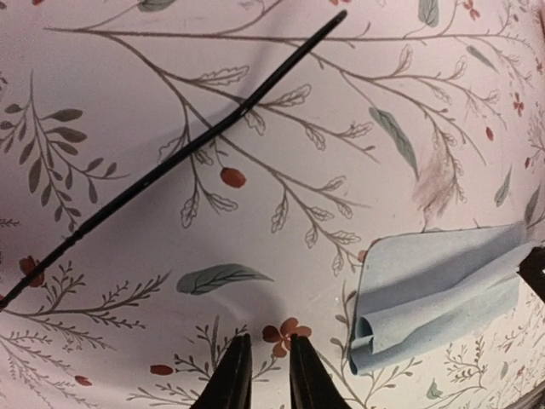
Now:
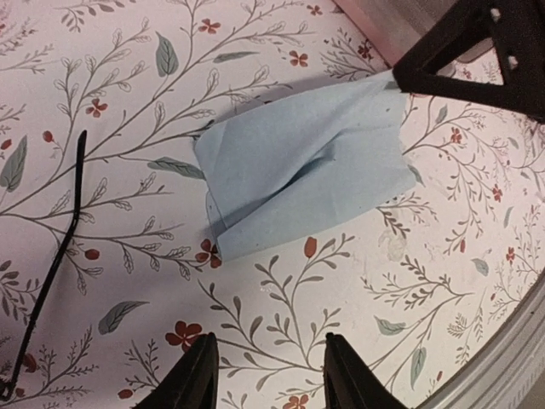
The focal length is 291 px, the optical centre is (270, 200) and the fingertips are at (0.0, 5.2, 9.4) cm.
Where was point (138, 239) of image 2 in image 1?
[309, 195]
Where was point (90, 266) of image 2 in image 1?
[220, 192]
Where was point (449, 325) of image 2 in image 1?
[459, 407]
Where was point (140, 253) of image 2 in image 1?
[302, 214]
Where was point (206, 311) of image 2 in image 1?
[328, 318]
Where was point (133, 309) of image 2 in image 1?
[246, 280]
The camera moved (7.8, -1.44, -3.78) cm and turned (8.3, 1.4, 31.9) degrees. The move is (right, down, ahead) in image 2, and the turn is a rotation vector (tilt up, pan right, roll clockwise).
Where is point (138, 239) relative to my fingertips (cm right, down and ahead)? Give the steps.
Same point in image 1: (309, 195)
Lens distortion: large, but it mostly cancels out here
Corrected for the turn = (309, 195) rotated by (-8.3, -1.4, -31.9) degrees = (305, 217)
Parallax in x = 305 - 138 = 167 px
Pixels from centre = 305 - 270 = 35 px
Depth = (focal length * move right - pixels from centre * move ahead) / parallax = (291 * 7.8 - 35 * (-3.78)) / 167 = (2269.8 - (-132.3)) / 167 = 2402.1 / 167 = 14.4 cm
Right of the camera: about -7.1 cm
Down from the camera: about 2.1 cm
From the fingertips = (right, down, depth) - fingertips = (-7.1, 2.1, 14.4) - (0.0, 5.2, 9.4) = (-7.1, -3.1, 5.0) cm
Between the fingers? no
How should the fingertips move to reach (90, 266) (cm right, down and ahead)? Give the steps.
Same point in image 1: (220, 192)
Lens distortion: too large to triangulate
Depth by eye: about 12.6 cm
Right of the camera: about -9.1 cm
Down from the camera: about 3.3 cm
From the fingertips = (right, down, depth) - fingertips = (-9.1, 3.3, 12.6) - (0.0, 5.2, 9.4) = (-9.1, -1.9, 3.2) cm
Between the fingers? no
